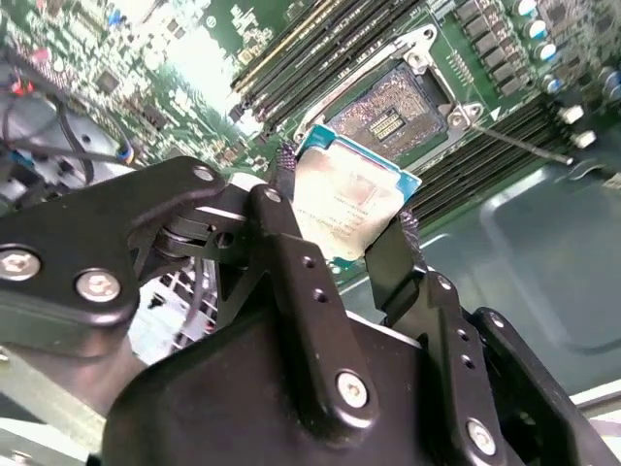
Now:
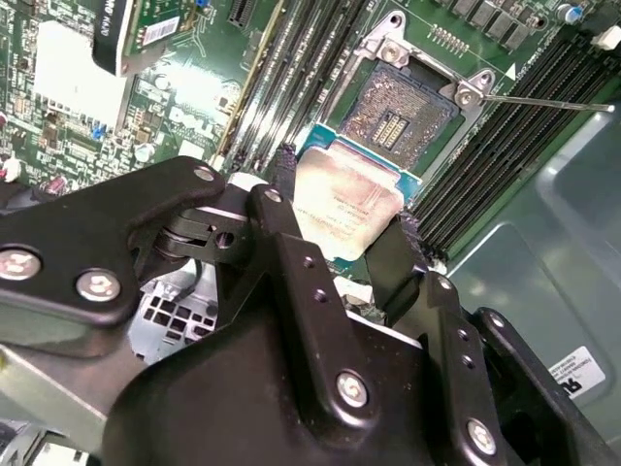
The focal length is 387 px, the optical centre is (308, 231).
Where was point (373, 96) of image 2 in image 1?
[385, 90]
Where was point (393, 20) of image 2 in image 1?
[426, 33]
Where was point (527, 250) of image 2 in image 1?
[460, 260]
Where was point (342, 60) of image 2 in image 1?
[372, 48]
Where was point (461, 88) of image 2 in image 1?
[455, 111]
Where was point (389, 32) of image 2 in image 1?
[419, 41]
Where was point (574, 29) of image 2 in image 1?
[550, 98]
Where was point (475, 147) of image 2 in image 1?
[447, 164]
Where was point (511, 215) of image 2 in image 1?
[454, 229]
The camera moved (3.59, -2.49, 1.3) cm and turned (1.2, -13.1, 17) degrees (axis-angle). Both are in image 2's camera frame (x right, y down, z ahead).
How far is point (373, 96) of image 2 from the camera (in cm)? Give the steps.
Same point in image 1: (385, 90)
Lens distortion: small
Corrected for the turn = (385, 90) rotated by (-1.2, 13.1, -17) degrees = (433, 60)
Shift in x = 433 - 373 = 60 px
Pixels from centre = 433 - 308 = 125 px
Depth = (focal length · move right - pixels from centre · move ahead) / shift = (387 · 3.59 - 125 · 1.3) / 60 = (1389.33 - 162.5) / 60 = 1226.83 / 60 = 20.4 cm
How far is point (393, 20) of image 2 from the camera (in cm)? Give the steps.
Same point in image 1: (426, 33)
Lens distortion: small
Corrected for the turn = (426, 33) rotated by (-1.2, 13.1, -17) degrees = (458, -14)
Shift in x = 458 - 393 = 65 px
Pixels from centre = 458 - 308 = 150 px
Depth = (focal length · move right - pixels from centre · move ahead) / shift = (387 · 3.59 - 150 · 1.3) / 65 = (1389.33 - 195) / 65 = 1194.33 / 65 = 18.4 cm
